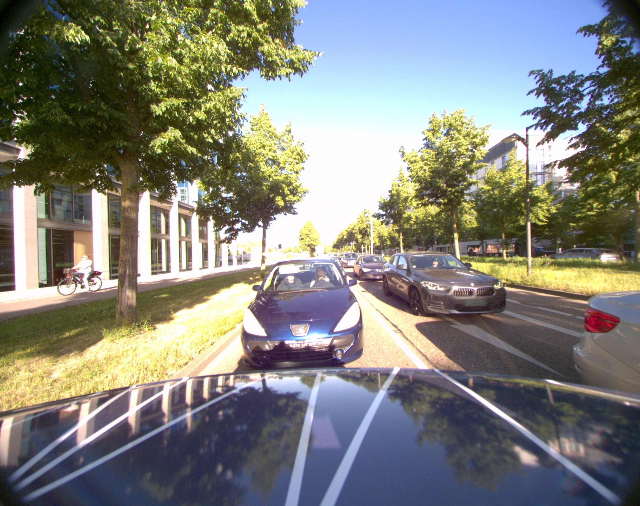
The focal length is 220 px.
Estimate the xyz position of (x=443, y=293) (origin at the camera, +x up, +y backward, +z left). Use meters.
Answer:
(-0.80, -4.67, -2.54)

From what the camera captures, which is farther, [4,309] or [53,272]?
[53,272]

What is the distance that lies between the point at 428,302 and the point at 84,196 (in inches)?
322

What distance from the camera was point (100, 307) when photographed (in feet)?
26.3

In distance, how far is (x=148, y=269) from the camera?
18.7 m

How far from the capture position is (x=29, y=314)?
7.06 meters

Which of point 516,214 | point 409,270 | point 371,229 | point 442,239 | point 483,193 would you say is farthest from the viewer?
point 442,239

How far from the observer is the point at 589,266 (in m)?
14.9

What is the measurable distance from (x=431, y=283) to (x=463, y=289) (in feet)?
2.09

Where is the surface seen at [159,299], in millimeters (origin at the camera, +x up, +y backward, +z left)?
(-1671, -8525, 6121)

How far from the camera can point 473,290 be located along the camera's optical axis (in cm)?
460

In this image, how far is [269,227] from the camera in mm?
15190

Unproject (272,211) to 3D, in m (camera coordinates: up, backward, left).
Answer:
(2.80, -14.34, 3.10)

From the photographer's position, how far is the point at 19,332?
5322 millimetres

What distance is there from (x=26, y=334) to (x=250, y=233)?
39.2ft

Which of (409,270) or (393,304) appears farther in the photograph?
(393,304)

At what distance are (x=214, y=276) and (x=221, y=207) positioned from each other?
8.02m

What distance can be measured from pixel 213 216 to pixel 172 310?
7.76 meters

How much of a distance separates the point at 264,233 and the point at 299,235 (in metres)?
38.8

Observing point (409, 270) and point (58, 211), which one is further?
point (58, 211)

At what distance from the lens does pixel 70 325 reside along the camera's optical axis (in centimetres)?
576

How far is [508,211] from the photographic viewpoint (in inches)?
910

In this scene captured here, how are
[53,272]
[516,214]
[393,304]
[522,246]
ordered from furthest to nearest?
[522,246] → [516,214] → [53,272] → [393,304]
